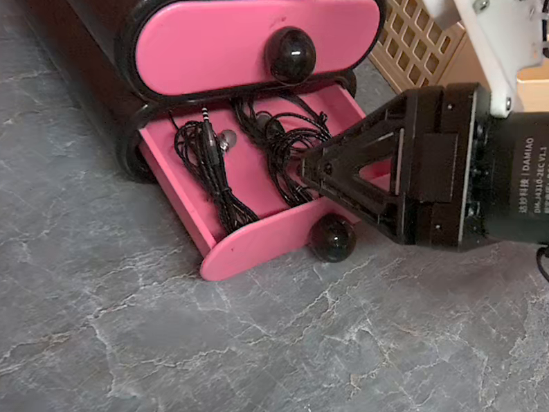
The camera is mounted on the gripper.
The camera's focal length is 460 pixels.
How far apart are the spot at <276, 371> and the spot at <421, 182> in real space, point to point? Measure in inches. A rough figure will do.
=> 5in
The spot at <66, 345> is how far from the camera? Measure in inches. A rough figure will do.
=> 10in
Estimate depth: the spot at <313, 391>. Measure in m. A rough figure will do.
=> 0.26m
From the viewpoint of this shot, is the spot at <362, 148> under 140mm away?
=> nope
